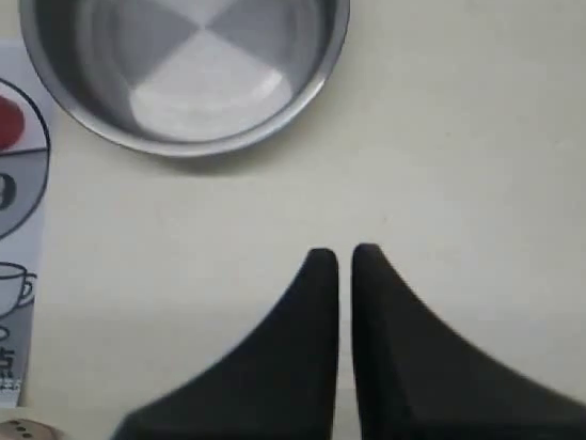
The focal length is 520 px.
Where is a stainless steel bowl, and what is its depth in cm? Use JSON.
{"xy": [185, 25], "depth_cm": 33.7}
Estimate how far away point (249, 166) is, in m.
0.325
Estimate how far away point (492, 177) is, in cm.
32.9
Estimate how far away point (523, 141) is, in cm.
33.3
